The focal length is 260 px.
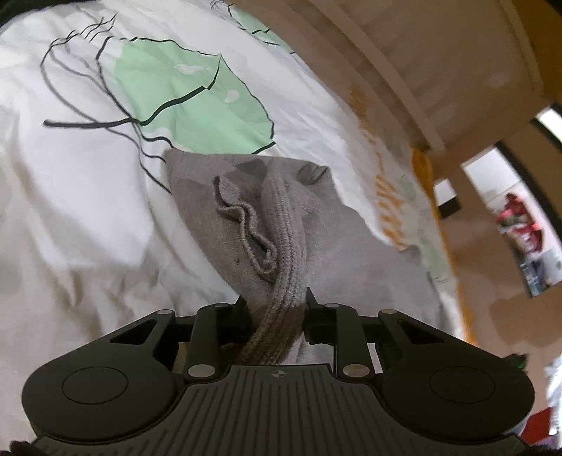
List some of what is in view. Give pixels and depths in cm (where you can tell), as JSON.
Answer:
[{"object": "white bedspread", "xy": [88, 218], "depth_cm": 11.7}, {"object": "grey knit garment", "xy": [225, 225], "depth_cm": 15.4}, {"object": "cream pillar", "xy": [453, 172], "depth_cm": 101.7}, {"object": "bright doorway", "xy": [502, 196]}]

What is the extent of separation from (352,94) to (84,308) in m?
0.947

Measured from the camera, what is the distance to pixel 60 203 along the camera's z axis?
106 millimetres

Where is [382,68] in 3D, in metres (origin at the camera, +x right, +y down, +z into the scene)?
(0.429, -0.679, 0.844)

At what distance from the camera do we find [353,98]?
797 mm

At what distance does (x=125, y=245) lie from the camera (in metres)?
0.129

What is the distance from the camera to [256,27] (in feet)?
1.615

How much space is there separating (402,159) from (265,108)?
0.752 m

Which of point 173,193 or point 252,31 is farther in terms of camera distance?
point 252,31

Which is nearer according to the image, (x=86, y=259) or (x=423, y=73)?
(x=86, y=259)

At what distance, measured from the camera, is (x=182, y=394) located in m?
0.052

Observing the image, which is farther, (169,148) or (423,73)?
(423,73)

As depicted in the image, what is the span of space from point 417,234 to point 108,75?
670mm

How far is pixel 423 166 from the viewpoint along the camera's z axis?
994 millimetres

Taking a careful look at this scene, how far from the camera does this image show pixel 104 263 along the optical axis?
0.377 feet

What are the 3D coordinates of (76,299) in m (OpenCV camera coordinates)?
(-0.096, 0.031, 0.095)

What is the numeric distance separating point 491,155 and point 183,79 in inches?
58.51

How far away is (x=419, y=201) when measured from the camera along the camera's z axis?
2.606 feet
